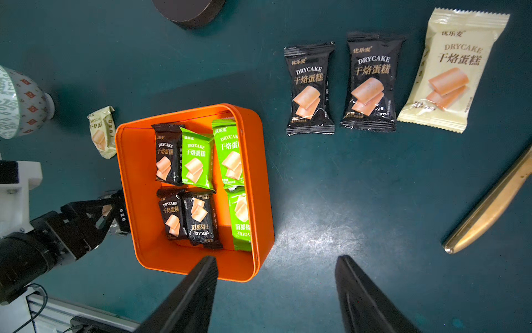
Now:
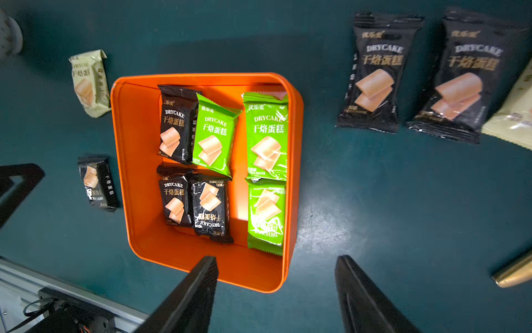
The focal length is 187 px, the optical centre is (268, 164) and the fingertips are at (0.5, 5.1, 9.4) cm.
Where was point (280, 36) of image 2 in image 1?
[237, 73]
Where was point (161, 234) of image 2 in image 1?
[164, 248]
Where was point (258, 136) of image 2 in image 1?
[226, 152]
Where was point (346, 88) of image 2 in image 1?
[290, 104]
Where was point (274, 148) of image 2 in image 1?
[239, 160]
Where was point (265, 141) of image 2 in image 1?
[231, 156]
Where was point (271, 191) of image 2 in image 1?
[244, 196]
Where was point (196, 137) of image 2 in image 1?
[183, 161]
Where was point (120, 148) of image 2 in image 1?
[125, 179]
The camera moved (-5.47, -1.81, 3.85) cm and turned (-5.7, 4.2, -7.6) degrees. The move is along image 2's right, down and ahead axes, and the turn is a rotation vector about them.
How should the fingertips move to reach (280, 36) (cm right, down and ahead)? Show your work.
Match in image 1: (237, 73)
Lens distortion: small
Corrected for the turn = (237, 73) rotated by (5.7, -4.2, 7.6) degrees = (235, 43)
Parallax in x = 235 - 280 = -45 px
Pixels from centre = 235 - 268 = -33 px
Depth = (focal length * move right - pixels from centre * move ahead) / parallax = (187 * (-5.47) - (-33) * 3.85) / (-45) = (-1022.89 - (-127.05)) / (-45) = -895.84 / (-45) = 19.9 cm
Right of the camera ~ 1.3 cm
Down from the camera ~ -12.7 cm
From the fingertips = (right, down, depth) - fingertips = (1.3, -12.7, 19.9) - (0.5, 5.1, 9.4) = (0.8, -17.8, 10.5) cm
Would closing now pinch that exact spot? no
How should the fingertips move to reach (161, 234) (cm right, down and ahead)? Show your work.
Match in image 1: (164, 248)
Lens distortion: small
Corrected for the turn = (164, 248) rotated by (5.7, -4.2, 7.6) degrees = (140, 215)
Parallax in x = 140 - 161 = -21 px
Pixels from centre = 140 - 268 = -128 px
Depth = (focal length * move right - pixels from centre * move ahead) / parallax = (187 * (-5.47) - (-128) * 3.85) / (-21) = (-1022.89 - (-492.8)) / (-21) = -530.09 / (-21) = 25.2 cm
Right of the camera ~ -14.5 cm
Down from the camera ~ 8.8 cm
From the fingertips = (right, down, depth) - fingertips = (-14.5, 8.8, 25.2) - (0.5, 5.1, 9.4) = (-15.0, 3.7, 15.8) cm
Would closing now pinch that exact spot? no
